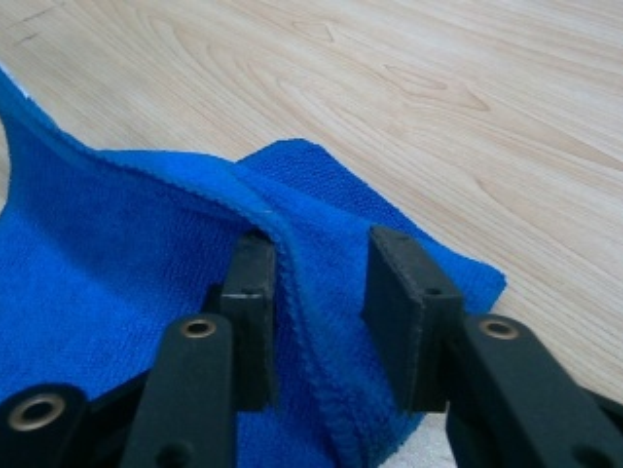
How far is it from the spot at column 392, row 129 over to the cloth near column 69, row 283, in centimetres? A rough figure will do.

about 16 cm

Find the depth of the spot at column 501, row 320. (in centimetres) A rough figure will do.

about 7 cm

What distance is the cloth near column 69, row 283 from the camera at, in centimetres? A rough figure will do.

about 15 cm

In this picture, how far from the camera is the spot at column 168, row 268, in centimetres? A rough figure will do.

about 14 cm

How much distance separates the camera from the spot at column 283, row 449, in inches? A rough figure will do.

about 4 in

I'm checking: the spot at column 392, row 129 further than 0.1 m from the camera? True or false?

true

